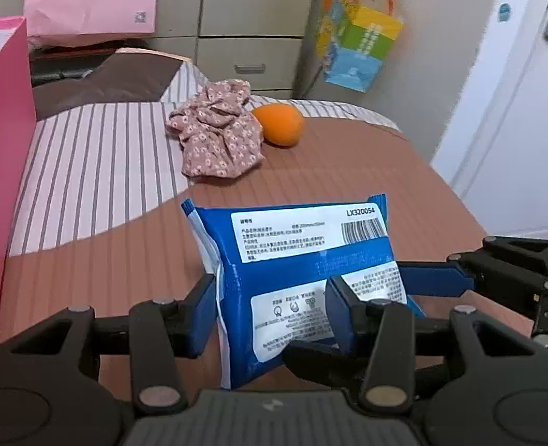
- Tell me whether the surface at (522, 273) is closer to the camera than the floral cloth. Reply YES or NO.
- YES
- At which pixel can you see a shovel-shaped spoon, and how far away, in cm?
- This image doesn't seem to have a shovel-shaped spoon in it.
- Give me the direct distance from the blue wipes pack at (296, 248) to the surface at (512, 124). Report lengths in cm. Use a full sentence.
- A string stretched from the blue wipes pack at (296, 248) to the surface at (512, 124) would measure 77.3 cm.
- distance camera the surface at (543, 53)
Report lengths in cm. Use a full sentence.
- The photo places the surface at (543, 53) at a depth of 58.9 cm.
